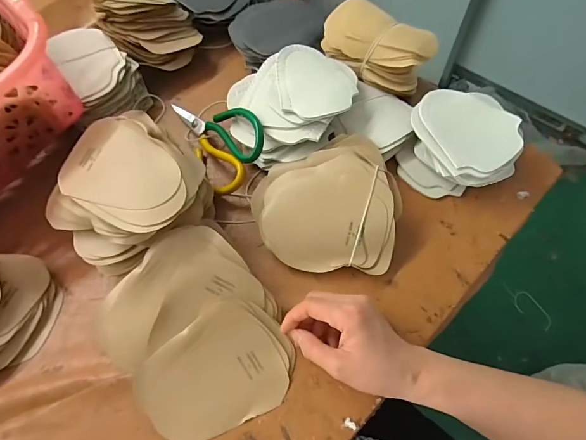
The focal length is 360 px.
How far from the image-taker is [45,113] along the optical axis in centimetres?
41.6

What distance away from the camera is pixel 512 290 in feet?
3.38

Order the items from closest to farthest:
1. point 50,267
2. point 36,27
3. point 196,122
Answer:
point 36,27 < point 50,267 < point 196,122

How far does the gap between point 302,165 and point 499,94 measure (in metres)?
1.15

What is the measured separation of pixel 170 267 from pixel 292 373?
0.16 m

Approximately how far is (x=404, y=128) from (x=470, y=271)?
0.19 meters

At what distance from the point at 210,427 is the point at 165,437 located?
0.139 feet

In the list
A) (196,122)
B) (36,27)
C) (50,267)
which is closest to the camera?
(36,27)

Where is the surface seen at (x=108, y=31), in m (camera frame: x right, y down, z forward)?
(-0.252, -0.258, 0.511)

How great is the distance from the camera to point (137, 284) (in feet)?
1.18

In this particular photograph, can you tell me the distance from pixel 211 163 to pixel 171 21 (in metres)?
0.21

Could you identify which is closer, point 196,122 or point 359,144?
point 359,144

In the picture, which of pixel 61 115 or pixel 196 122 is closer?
pixel 61 115

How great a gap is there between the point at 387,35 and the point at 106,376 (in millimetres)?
504

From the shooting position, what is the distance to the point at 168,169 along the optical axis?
1.224 feet

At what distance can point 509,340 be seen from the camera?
0.96 metres

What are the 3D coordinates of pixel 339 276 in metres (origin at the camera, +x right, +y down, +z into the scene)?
(0.054, 0.065, 0.407)

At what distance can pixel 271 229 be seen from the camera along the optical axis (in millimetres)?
402

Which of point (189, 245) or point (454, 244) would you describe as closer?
point (189, 245)

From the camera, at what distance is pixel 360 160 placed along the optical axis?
1.299 ft

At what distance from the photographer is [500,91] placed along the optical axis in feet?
4.07

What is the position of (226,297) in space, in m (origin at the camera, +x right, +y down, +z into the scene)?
(-0.067, 0.078, 0.365)

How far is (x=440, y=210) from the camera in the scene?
436 millimetres
